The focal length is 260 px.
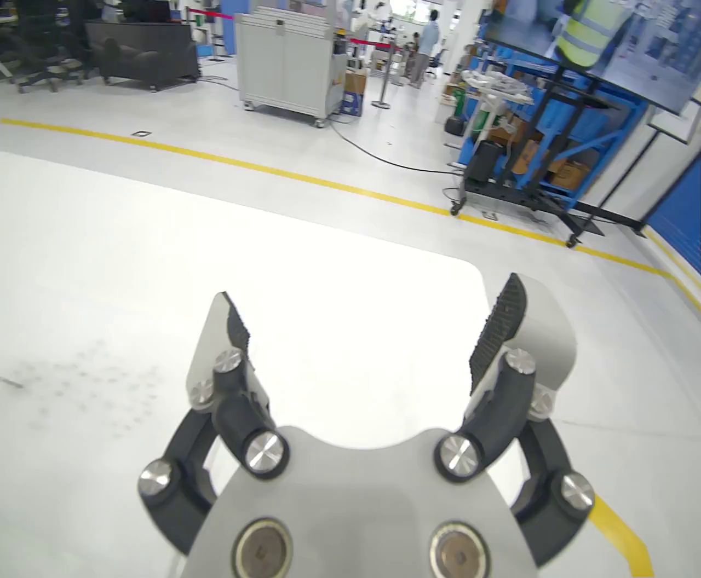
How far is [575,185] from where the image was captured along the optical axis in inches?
91.19

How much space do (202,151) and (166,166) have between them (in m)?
0.356

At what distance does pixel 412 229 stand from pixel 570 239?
1.185 metres

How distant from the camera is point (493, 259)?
1.661 m

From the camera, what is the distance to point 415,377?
0.291 m

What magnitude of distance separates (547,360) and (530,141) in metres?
2.970

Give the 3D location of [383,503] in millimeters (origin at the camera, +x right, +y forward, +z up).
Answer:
(6, 50, -44)

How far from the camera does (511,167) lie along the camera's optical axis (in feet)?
6.473

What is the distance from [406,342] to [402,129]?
390.4 cm

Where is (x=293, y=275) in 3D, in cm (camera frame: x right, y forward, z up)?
(-8.0, 37.2, 0.3)

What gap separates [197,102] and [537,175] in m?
3.821

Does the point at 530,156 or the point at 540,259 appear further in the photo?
the point at 530,156

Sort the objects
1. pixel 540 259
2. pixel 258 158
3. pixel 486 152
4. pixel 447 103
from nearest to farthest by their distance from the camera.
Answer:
pixel 540 259 → pixel 486 152 → pixel 258 158 → pixel 447 103

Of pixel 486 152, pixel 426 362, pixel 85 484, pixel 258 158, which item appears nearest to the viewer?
pixel 85 484

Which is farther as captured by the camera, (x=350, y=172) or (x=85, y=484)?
(x=350, y=172)

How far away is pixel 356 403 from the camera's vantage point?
0.263m

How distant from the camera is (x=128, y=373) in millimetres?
248

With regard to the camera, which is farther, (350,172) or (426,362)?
(350,172)

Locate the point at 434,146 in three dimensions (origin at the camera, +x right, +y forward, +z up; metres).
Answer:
(1.037, 3.218, 1.621)

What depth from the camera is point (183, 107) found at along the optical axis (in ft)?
9.639

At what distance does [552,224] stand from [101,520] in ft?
8.967

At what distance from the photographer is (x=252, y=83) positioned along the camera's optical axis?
2.582 m

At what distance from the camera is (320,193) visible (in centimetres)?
197.4
